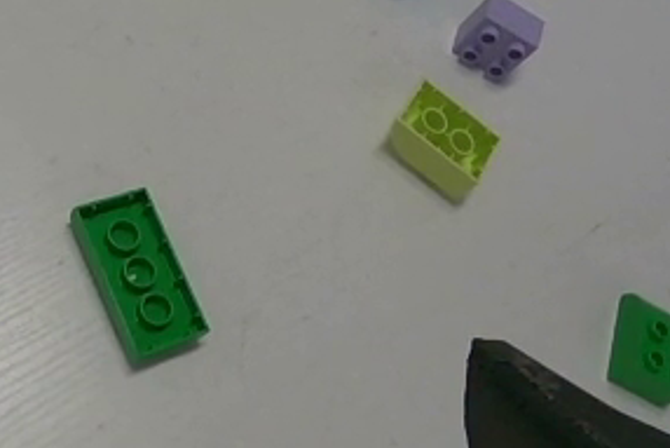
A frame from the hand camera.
Which way should the gripper drift, right or left, to steer clear of the dark green brick at x=120, y=233? Return JSON. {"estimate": "right"}
Suppose someone pokes the lilac brick at x=500, y=34 so it slides left in the picture; does it go toward the centre or away from the centre of the frame? Return JSON. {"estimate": "toward the centre"}
Would tapping the dark green brick at x=120, y=233 from the left move it closer to the middle of the image? Return JSON. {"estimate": "yes"}
